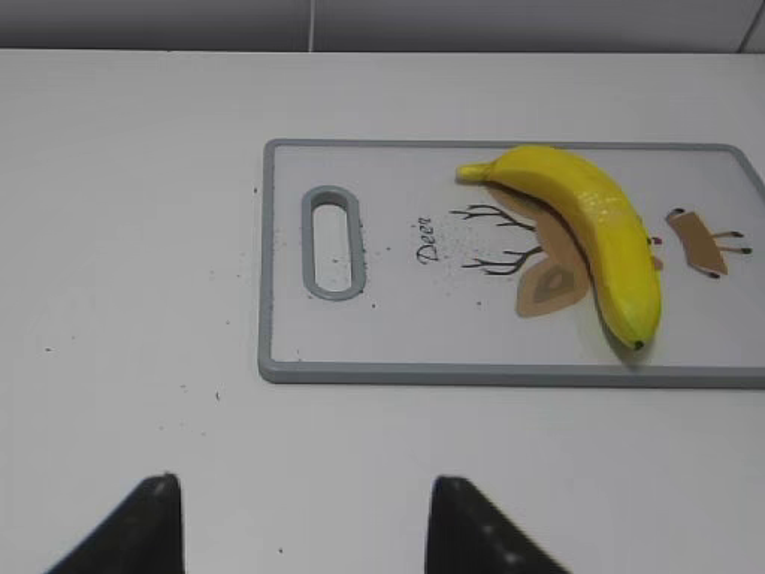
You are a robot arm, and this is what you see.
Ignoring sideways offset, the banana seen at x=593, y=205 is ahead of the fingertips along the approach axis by 37.1cm.
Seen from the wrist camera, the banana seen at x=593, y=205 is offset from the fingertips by 18.9cm to the right.
